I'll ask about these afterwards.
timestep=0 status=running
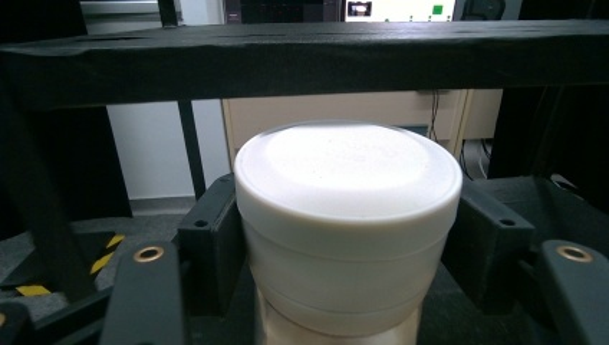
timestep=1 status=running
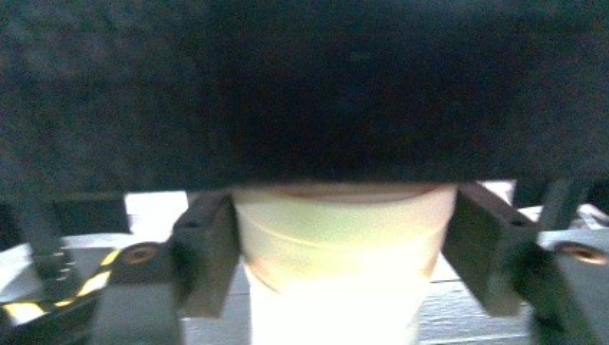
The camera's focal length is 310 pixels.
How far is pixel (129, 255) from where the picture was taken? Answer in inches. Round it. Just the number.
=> 3
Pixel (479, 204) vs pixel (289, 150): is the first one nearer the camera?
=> No
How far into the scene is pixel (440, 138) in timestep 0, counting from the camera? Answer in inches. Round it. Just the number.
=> 58
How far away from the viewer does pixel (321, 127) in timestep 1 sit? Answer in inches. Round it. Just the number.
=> 2
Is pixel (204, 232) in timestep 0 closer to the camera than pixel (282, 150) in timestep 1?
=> No
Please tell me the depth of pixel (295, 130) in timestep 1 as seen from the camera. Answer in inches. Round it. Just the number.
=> 2
